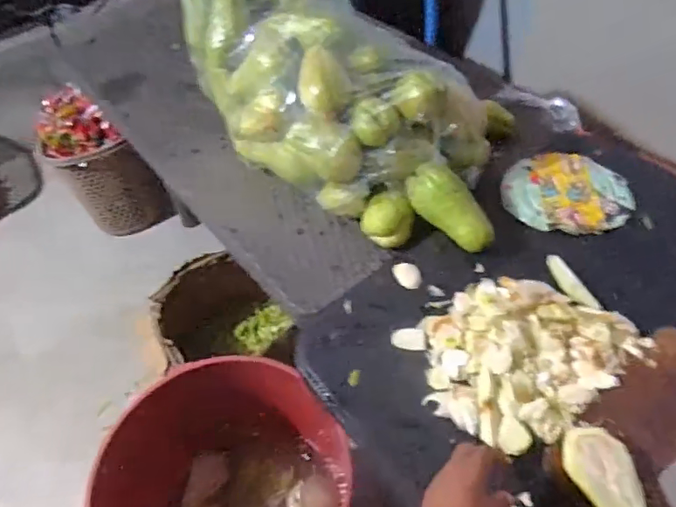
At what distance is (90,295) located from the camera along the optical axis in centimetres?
229.8

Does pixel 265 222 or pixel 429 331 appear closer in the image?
pixel 429 331

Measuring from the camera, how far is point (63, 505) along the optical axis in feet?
4.88

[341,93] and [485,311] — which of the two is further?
[341,93]

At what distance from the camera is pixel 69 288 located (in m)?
2.29

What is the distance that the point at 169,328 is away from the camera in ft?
4.64

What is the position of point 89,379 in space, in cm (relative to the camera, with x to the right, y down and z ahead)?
(-107.5, 54.6, 224.7)

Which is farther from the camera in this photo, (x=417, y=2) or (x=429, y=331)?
(x=417, y=2)

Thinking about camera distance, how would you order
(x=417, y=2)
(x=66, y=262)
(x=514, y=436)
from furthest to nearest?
(x=66, y=262) → (x=417, y=2) → (x=514, y=436)

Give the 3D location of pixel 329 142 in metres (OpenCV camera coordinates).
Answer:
(-0.014, -0.188, 0.882)

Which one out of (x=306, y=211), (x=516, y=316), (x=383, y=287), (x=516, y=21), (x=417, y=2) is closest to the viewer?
(x=516, y=316)

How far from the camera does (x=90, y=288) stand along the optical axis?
230.1 centimetres

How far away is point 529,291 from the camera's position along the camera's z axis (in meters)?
0.80

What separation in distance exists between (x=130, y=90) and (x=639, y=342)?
1186mm

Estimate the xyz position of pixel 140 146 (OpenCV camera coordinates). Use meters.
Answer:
(-0.490, -0.265, 1.288)

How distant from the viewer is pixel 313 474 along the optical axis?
116.8 centimetres

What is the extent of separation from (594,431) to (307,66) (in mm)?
694

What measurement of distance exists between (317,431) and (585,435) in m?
0.69

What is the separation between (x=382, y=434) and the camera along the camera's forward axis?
73.0cm

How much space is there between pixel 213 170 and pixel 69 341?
154.3 centimetres

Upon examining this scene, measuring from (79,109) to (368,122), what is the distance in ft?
4.52

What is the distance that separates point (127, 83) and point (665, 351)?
122.9 cm

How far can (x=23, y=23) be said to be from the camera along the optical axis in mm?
2300
